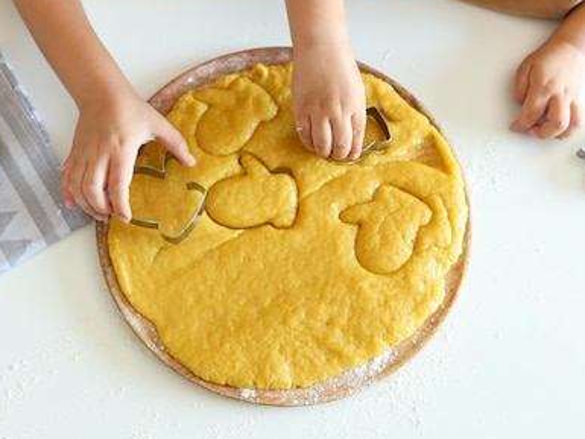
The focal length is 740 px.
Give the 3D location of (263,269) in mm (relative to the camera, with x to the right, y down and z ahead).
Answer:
(-33, 56, 824)

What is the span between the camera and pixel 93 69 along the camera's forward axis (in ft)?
2.67

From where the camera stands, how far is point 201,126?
87cm

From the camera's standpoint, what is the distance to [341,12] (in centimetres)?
86

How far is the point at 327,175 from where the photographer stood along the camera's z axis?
2.84ft

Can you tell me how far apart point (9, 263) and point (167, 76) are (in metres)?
0.30

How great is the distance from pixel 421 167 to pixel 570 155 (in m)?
0.20

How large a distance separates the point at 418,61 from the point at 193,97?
0.95 ft

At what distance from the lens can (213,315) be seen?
2.65 ft

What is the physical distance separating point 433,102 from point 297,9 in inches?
8.3

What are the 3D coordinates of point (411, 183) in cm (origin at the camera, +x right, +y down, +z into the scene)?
(14, -4, 87)

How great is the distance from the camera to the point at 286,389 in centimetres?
80

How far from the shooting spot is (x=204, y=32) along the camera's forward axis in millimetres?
931

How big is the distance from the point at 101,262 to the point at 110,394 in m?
0.15

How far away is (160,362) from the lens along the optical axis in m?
0.80

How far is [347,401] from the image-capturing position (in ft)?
2.67

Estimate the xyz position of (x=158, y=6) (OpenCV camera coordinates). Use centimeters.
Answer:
(-17, -27, 93)

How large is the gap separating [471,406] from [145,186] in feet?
1.45
